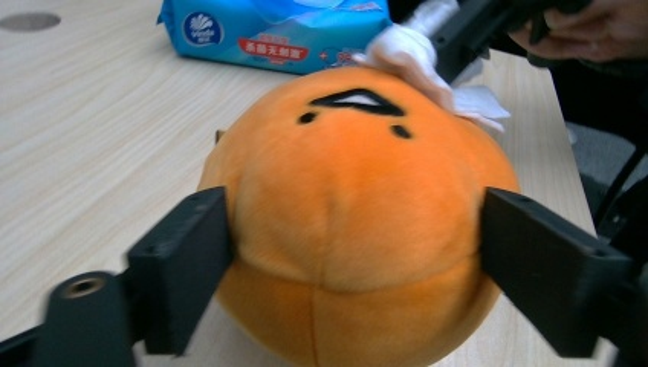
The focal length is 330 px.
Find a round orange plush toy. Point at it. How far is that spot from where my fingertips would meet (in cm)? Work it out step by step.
Where the fingertips would meet: pixel (352, 205), depth ≈ 11.4 cm
Round orange plush toy: pixel (353, 170), depth ≈ 7.6 cm
Forward = object depth - fingertip depth = 7.6 - 11.4 = -3.8 cm
Right of the fingertips ≈ -0.3 cm
Down from the fingertips ≈ -1.0 cm
Total distance = √(forward² + right² + down²) = √((-3.8)² + (-0.3)² + (-1.0)²) = 3.9 cm
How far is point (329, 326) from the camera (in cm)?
7.6
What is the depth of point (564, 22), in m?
0.15
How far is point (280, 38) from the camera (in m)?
0.28
